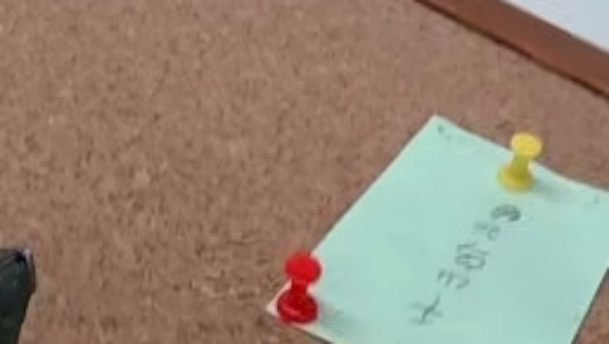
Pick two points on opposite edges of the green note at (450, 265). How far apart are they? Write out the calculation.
Actual size: about 5.0 cm
Opposite edges: (346, 213), (577, 329)
Size in the image = sqrt((577 - 346)^2 + (329 - 213)^2) = 258 px
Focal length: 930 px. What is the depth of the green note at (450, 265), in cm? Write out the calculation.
Distance = focal length * actual size / size in the image = 930 * 5.0 / 258 = 18.0 cm
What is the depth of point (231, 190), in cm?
19.3
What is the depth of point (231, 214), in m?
0.188
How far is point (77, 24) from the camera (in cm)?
22.9
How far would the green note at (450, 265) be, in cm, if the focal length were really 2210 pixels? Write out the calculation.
Distance = focal length * actual size / size in the image = 2210 * 5.0 / 258 = 42.8 cm
